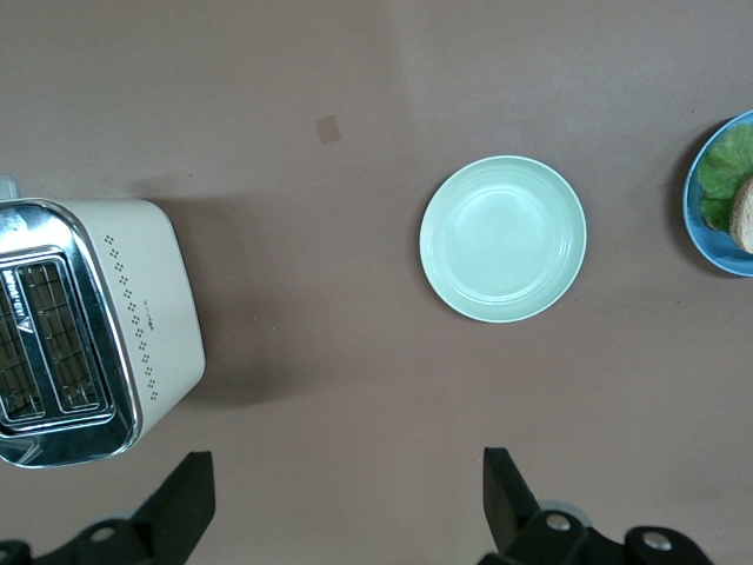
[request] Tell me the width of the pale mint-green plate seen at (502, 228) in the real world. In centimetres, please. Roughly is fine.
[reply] Maybe 20 cm.
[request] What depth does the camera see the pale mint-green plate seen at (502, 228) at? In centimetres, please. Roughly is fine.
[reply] Maybe 56 cm.
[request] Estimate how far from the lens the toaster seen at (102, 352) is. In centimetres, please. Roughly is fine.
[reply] Around 41 cm.
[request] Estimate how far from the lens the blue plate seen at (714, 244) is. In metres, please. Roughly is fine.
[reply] 0.55 m.
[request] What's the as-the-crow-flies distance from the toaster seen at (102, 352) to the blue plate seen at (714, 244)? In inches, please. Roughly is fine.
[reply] It's about 27 in.
